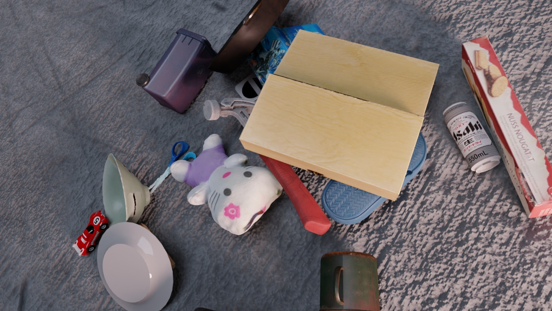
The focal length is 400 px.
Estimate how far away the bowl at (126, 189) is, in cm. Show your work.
Edges: (111, 153), (120, 222)
Real size ≈ 13.7 cm
Size in the image = √((120 - 111)² + (222 - 153)²) = 70 px
Distance = focal length × real size / size in the image = 400 × 13.7 / 70 = 78.3 cm
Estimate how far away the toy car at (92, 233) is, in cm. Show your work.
Edges: (103, 215), (78, 254)
Real size ≈ 9.6 cm
Size in the image = √((103 - 78)² + (254 - 215)²) = 46 px
Distance = focal length × real size / size in the image = 400 × 9.6 / 46 = 83.5 cm
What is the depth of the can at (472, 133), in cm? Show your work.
Edges: (452, 104), (489, 170)
Real size ≈ 11.5 cm
Size in the image = √((489 - 452)² + (170 - 104)²) = 76 px
Distance = focal length × real size / size in the image = 400 × 11.5 / 76 = 60.5 cm
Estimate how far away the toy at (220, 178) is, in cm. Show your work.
Edges: (177, 160), (258, 220)
Real size ≈ 17.9 cm
Size in the image = √((258 - 177)² + (220 - 160)²) = 101 px
Distance = focal length × real size / size in the image = 400 × 17.9 / 101 = 70.9 cm
